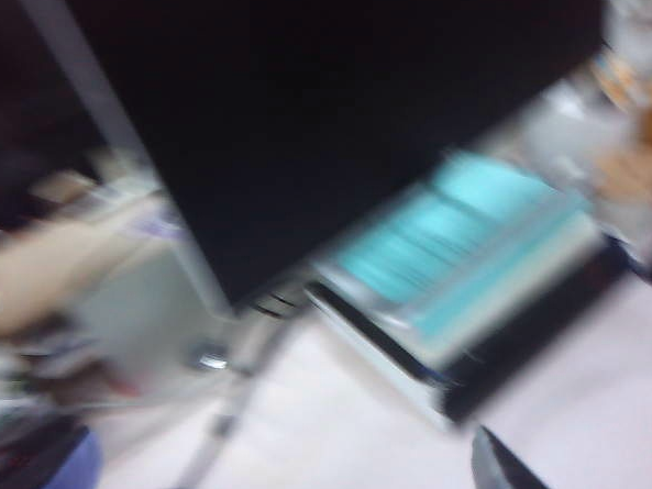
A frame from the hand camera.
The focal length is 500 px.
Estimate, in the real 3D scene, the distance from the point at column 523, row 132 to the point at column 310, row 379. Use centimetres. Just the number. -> 48.4
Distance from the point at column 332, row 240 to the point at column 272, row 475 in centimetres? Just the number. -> 23.6
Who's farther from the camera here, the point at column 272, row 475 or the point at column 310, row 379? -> point at column 310, row 379
